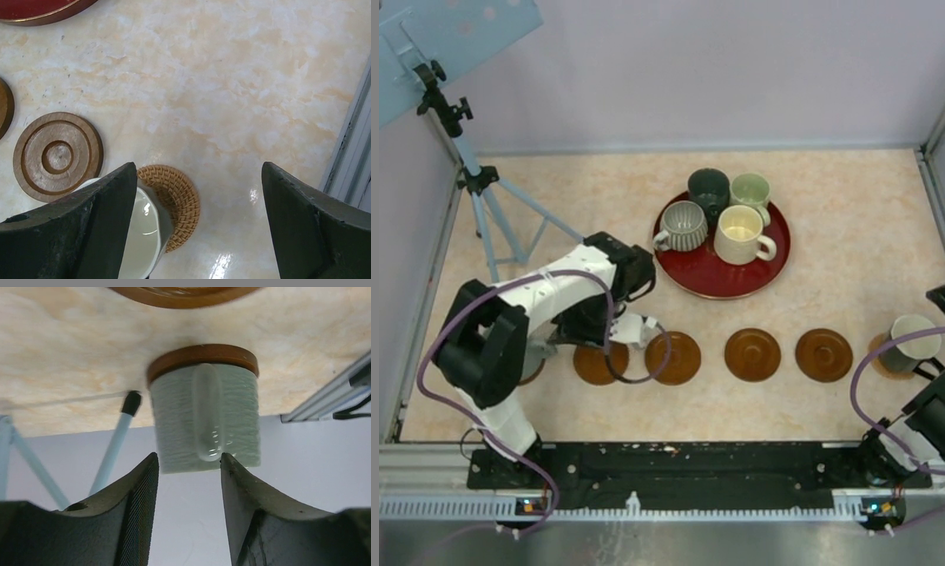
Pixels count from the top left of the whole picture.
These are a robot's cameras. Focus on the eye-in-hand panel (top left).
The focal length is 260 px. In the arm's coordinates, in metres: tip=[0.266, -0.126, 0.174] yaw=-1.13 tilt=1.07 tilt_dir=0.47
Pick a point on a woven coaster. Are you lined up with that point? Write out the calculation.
Woven coaster: at (178, 201)
Spot straight below the gripper: (209, 179)
Offset right in the picture ≈ -0.035 m
Offset up in the picture ≈ -0.025 m
Picture right, in the arm's axes = (cos(yaw), sin(yaw)) = (cos(-1.13), sin(-1.13)) = (0.427, -0.904)
Picture up, in the arm's axes = (-sin(yaw), cos(yaw)) = (0.904, 0.427)
Move = offset right · picture right + offset up · picture up = -0.035 · (0.427, -0.904) + (-0.025) · (0.904, 0.427) = (-0.038, 0.021) m
Goal = tip + move = (0.266, -0.126) + (-0.038, 0.021) = (0.228, -0.105) m
Distance to move = √((-0.038)² + 0.021²) = 0.043 m
Lined up (within 0.02 m)? 0.043 ≥ 0.02, so no
